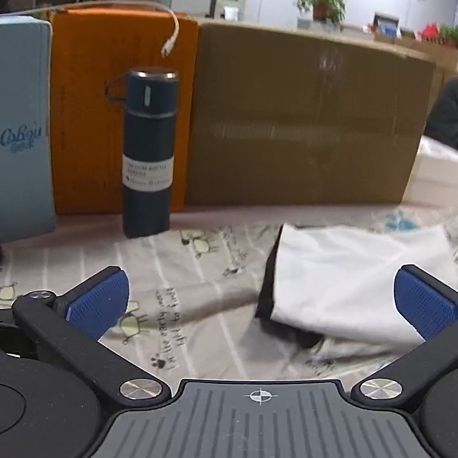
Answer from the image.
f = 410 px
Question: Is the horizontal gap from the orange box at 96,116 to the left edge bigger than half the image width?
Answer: no

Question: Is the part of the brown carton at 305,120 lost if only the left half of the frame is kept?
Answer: yes

